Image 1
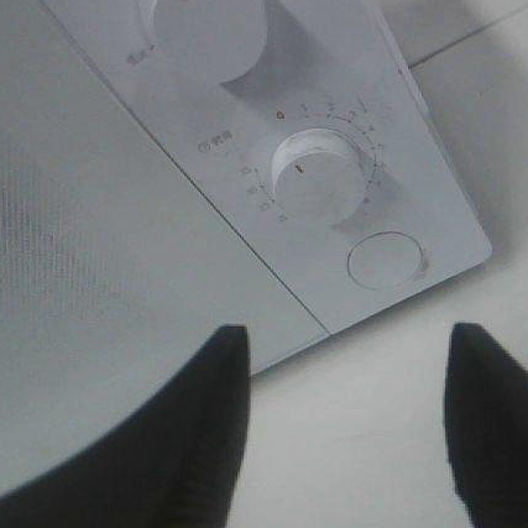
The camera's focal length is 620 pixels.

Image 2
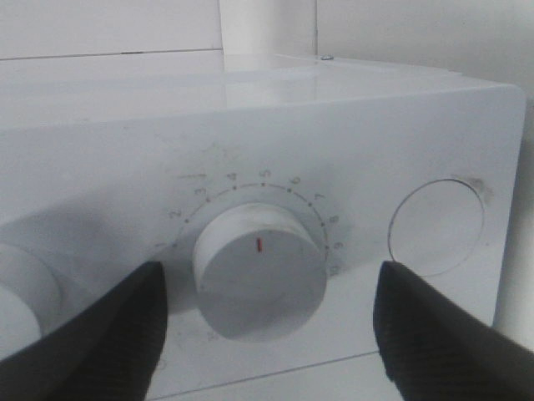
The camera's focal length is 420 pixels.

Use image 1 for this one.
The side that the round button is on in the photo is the right.
